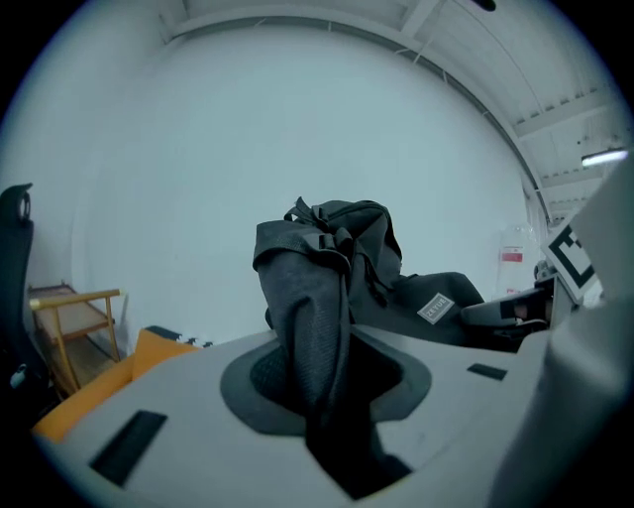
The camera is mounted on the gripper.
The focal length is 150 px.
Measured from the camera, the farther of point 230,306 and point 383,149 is point 383,149.
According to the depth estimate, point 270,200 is 45.2 centimetres from the camera.
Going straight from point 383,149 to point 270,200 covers 50.1 centimetres.
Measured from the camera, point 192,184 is 40.3 centimetres away.
